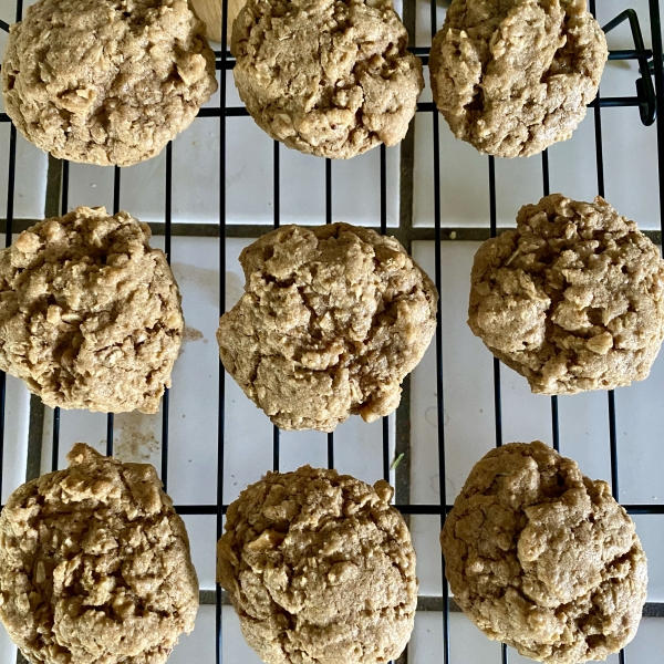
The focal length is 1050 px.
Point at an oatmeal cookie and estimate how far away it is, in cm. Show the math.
Location: (328, 325)
Edges: (244, 390), (412, 259)
Size in pixels = √((412 − 244)² + (390 − 259)²) = 213 px
Actual size ≈ 6.4 cm
Distance = focal length × actual size / size in pixels = 1050 × 6.4 / 213 = 31.5 cm
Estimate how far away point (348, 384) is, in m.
0.313
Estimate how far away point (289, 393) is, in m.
0.315
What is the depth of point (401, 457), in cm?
39.7
